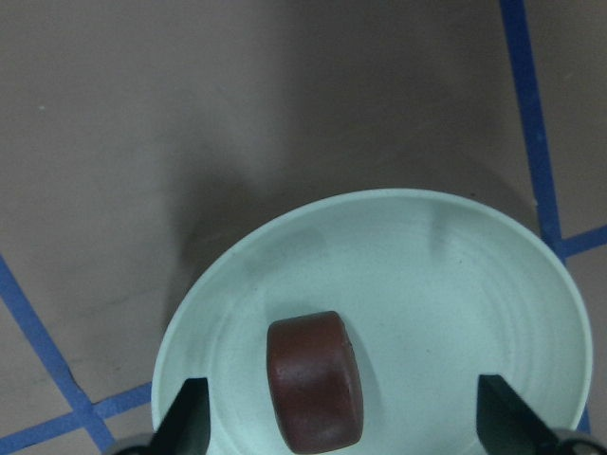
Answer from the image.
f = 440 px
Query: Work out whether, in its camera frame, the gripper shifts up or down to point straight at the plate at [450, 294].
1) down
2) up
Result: 2
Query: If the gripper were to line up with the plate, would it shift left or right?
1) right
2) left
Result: 1
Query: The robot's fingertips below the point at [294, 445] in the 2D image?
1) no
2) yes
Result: 1
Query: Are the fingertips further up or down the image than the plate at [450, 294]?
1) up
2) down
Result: 2
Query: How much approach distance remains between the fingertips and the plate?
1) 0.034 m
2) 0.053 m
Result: 2
